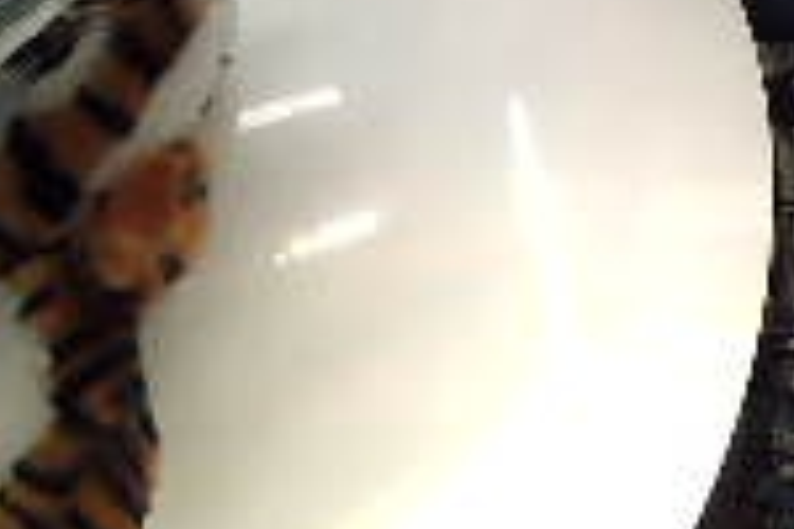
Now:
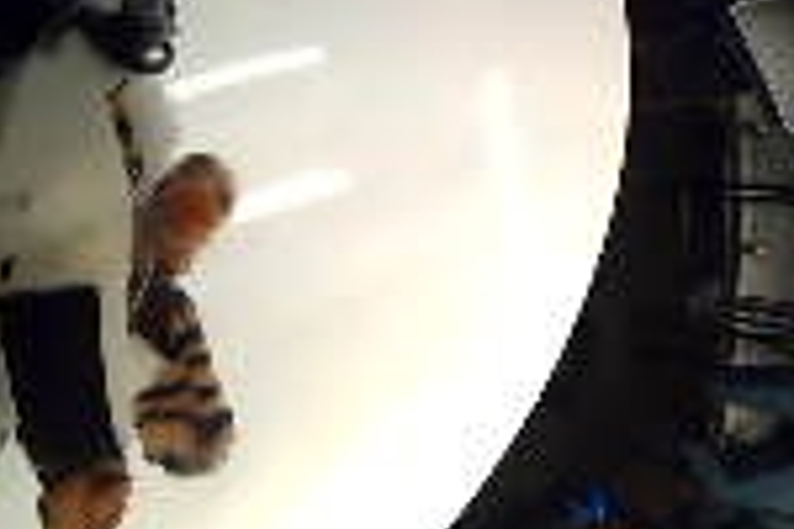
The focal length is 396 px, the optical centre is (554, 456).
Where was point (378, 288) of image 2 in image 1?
[549, 443]
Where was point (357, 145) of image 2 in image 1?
[507, 227]
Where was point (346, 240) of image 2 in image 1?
[506, 383]
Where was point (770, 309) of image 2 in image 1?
out of view
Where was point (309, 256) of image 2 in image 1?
[455, 415]
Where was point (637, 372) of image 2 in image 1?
hidden
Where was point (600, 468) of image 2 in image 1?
hidden
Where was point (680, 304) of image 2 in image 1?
hidden
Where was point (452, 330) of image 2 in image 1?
[630, 474]
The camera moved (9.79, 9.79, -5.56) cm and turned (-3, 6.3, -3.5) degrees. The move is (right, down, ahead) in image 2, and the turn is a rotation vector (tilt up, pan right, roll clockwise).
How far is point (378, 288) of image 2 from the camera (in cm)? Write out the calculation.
Same point in image 1: (549, 443)
Lens distortion: too large to triangulate
Depth ≈ 24.5 cm
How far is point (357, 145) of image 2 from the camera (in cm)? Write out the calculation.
Same point in image 1: (507, 227)
Lens distortion: too large to triangulate
Depth ≈ 19.5 cm
